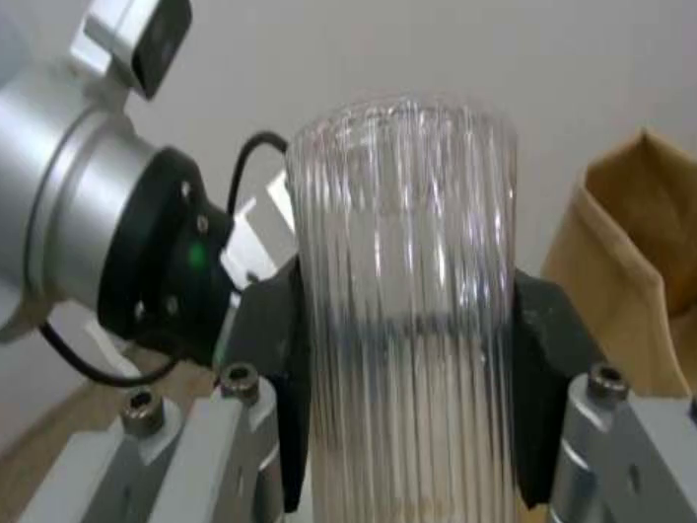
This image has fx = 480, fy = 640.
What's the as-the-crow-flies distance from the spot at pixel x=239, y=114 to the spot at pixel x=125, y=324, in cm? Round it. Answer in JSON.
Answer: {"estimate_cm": 60}
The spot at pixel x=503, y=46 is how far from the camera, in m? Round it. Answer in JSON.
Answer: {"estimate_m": 0.54}
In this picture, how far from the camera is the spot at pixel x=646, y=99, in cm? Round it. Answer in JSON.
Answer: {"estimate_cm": 49}
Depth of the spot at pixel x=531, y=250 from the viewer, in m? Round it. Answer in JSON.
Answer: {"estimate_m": 0.60}
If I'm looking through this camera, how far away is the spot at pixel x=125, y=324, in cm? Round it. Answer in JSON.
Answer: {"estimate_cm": 22}
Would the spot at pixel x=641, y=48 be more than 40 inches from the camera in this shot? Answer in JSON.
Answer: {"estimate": false}
